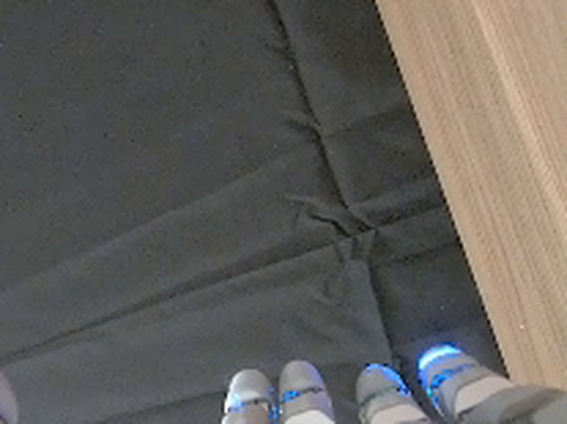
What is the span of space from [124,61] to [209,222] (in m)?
0.230

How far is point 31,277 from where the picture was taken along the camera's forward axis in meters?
0.696

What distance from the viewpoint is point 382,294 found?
616mm

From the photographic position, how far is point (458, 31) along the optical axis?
1.416 ft

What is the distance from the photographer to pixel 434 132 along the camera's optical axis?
527mm

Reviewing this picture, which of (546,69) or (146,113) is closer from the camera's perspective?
(546,69)

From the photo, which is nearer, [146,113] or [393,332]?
[393,332]

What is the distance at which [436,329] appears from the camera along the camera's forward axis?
59.7cm

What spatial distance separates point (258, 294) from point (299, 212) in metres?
0.088

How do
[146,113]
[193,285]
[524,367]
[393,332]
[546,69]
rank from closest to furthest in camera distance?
[546,69] → [524,367] → [393,332] → [193,285] → [146,113]

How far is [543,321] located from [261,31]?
0.438 meters

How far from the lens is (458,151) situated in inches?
18.94

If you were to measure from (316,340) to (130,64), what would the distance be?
0.385 meters

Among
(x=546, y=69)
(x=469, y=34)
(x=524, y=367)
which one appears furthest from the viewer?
(x=524, y=367)

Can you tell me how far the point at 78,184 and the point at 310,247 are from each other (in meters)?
0.295

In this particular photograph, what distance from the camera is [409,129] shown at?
658mm

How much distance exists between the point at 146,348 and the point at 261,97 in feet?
0.929

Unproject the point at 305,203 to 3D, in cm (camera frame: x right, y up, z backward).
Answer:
(1.6, 0.5, -65.7)

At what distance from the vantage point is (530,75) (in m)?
0.355

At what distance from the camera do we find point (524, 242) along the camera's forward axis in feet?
1.348

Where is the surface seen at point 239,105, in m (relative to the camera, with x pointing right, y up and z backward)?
(-0.055, 0.106, -0.705)

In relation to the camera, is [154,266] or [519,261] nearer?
[519,261]

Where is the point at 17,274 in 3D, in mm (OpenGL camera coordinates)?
(-329, -68, -701)
